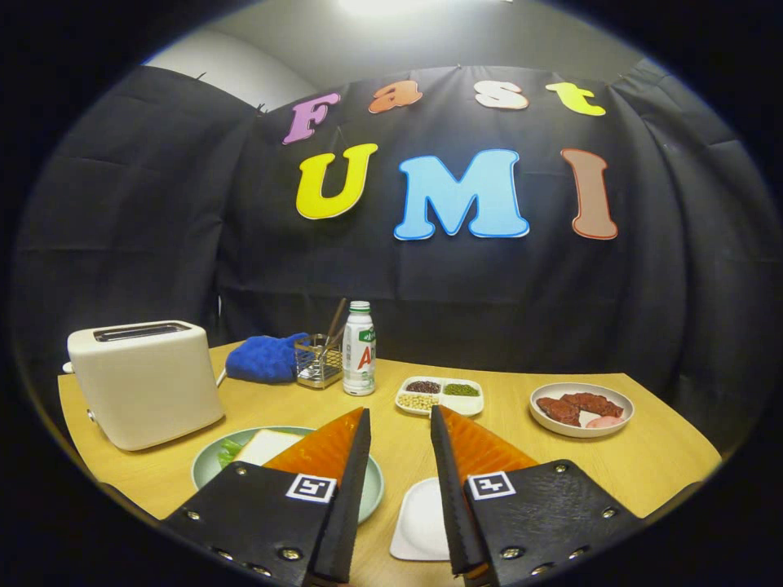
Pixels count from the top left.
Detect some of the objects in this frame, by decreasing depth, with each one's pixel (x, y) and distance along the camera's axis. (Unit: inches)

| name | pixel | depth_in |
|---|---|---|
| blue letter M | [488, 181] | 24.8 |
| metal wire basket | [319, 368] | 20.5 |
| blue cloth | [259, 359] | 19.5 |
| white bottle | [359, 357] | 19.2 |
| white divided dish | [466, 406] | 17.2 |
| brown meat patty | [587, 401] | 15.5 |
| brown meat patty | [565, 412] | 14.3 |

